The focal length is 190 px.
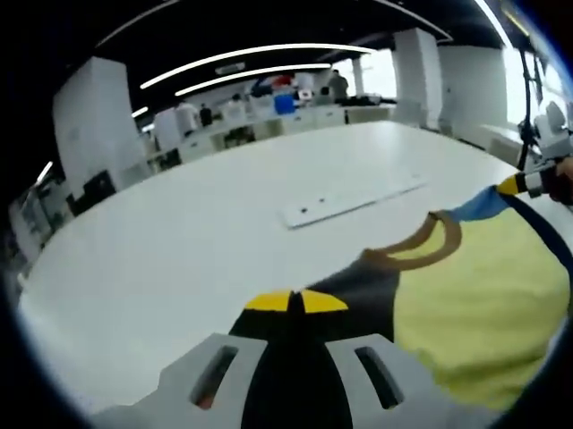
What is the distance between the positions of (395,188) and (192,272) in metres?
0.32

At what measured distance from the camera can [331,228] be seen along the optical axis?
0.23 metres

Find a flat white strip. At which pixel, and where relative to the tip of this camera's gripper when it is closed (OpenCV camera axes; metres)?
(354, 204), offset (0.088, -0.059, 0.135)

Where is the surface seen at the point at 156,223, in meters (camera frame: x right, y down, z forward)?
(-0.269, 0.027, 0.303)

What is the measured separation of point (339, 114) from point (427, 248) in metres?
2.28

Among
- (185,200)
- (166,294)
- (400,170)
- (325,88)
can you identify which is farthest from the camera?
(325,88)

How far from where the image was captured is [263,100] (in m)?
1.89

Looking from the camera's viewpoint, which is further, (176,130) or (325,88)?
(325,88)

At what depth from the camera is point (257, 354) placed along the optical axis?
0.05m

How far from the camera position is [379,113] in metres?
2.30

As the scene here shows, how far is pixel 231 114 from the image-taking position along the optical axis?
1.78 m

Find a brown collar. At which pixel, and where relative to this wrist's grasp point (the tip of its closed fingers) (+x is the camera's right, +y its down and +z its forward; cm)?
(421, 250), offset (13.4, -0.9, 3.6)

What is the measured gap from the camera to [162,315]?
0.457 feet

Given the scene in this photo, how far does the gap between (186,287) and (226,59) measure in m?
5.76

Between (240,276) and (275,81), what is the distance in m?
6.27

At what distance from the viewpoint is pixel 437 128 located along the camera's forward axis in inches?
95.99

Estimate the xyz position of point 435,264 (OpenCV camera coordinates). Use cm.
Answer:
(13.5, 5.2, 13.8)

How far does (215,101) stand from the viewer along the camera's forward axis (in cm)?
484.5

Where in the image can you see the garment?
(483, 304)

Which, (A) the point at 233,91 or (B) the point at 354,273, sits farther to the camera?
(A) the point at 233,91
